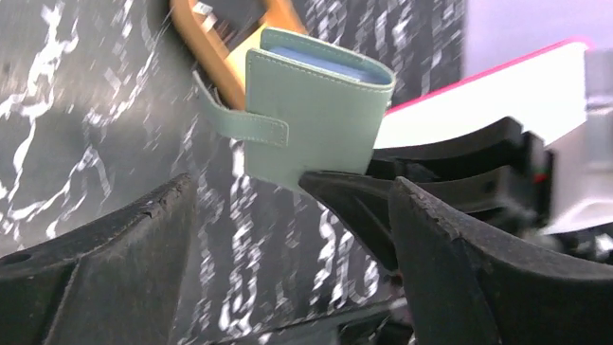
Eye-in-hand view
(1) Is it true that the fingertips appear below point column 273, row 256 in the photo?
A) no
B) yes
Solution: A
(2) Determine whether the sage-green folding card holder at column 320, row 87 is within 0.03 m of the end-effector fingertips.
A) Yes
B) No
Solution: B
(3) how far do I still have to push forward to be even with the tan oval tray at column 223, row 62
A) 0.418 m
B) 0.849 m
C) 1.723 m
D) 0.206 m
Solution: D
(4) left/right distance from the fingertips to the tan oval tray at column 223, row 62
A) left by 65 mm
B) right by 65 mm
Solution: A
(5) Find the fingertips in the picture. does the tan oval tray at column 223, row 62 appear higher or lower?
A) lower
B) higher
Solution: B
